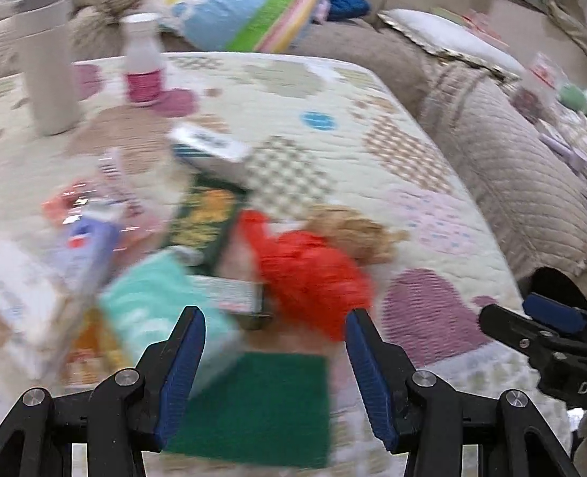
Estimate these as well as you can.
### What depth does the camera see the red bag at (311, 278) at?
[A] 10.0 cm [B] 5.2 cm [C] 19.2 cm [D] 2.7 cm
[C]

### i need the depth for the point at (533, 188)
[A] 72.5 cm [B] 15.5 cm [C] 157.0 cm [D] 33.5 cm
[A]

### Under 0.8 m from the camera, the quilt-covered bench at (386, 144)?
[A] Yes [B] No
[A]

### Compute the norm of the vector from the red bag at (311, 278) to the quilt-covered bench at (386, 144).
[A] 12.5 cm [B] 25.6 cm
[B]

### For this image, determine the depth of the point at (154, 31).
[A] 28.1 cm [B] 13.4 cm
[A]

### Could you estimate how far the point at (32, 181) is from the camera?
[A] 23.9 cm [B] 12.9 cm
[A]

